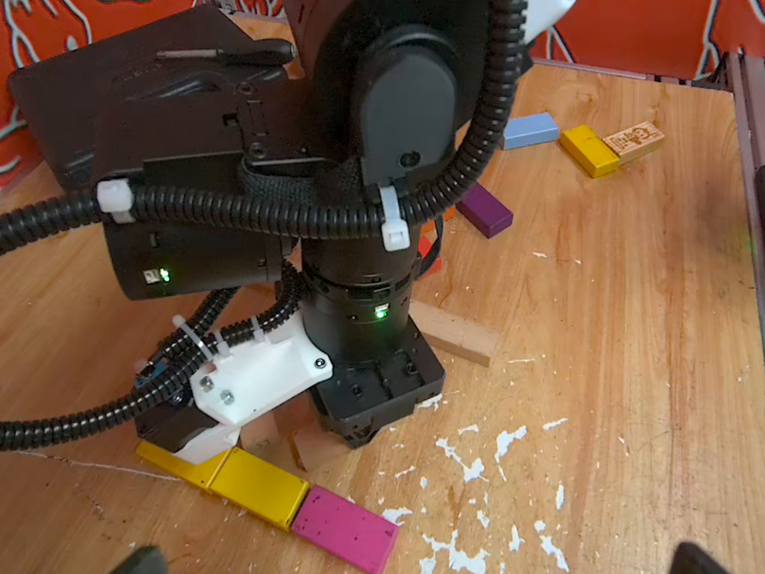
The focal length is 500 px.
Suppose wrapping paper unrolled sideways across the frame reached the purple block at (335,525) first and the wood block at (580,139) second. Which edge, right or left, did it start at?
left

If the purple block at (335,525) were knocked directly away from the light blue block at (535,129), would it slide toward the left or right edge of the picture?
left

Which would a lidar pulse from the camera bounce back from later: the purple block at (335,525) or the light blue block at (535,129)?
the light blue block

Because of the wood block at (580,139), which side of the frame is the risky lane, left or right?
right

